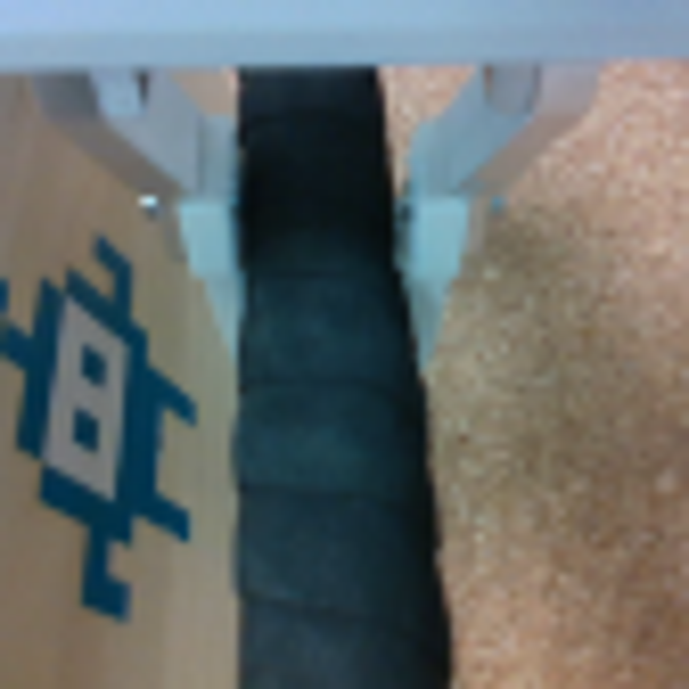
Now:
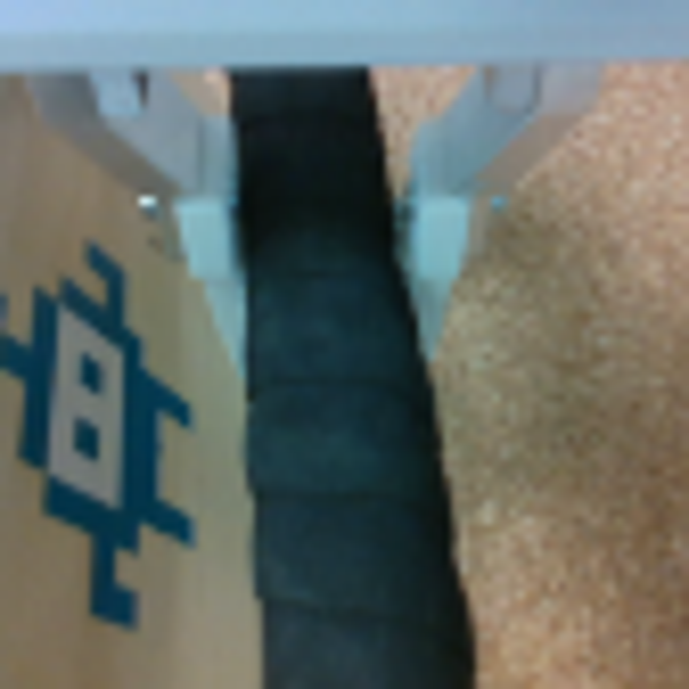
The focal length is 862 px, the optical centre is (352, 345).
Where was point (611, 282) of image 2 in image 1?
out of view
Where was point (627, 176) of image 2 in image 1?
out of view
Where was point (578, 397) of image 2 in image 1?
out of view
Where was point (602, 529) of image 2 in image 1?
out of view
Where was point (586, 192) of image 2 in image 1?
out of view
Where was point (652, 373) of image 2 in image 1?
out of view
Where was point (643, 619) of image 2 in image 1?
out of view
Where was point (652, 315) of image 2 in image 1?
out of view
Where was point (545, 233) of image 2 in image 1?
out of view
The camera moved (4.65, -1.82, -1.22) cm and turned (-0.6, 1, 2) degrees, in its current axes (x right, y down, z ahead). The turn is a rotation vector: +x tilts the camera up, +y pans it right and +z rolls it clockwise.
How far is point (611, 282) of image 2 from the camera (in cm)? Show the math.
Same point in image 1: out of view, so can't triangulate
Depth ≈ 29.2 cm
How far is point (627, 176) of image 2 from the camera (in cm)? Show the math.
Same point in image 1: out of view, so can't triangulate
Depth ≈ 30.7 cm
